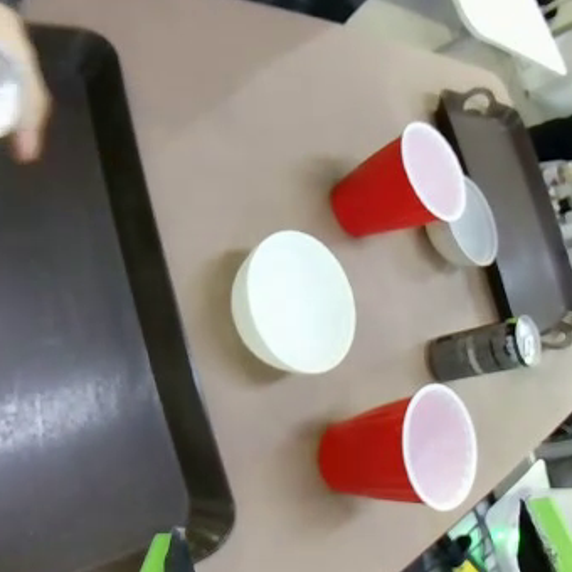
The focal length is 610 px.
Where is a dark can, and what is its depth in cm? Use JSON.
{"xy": [503, 345], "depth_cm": 58.3}
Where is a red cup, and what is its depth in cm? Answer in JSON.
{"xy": [411, 184], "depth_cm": 51.7}
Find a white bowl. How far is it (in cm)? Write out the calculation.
Location: (295, 303)
Opposite edges: (292, 231), (292, 372)
Size in the image = 372 - 231 = 141 px
Physical size ≈ 11.0 cm
Distance from the camera = focal length × physical size / size in the image = 610 × 11.0 / 141 = 47.6 cm
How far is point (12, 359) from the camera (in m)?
0.335
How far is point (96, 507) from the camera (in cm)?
35.1
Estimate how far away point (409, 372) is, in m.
0.620
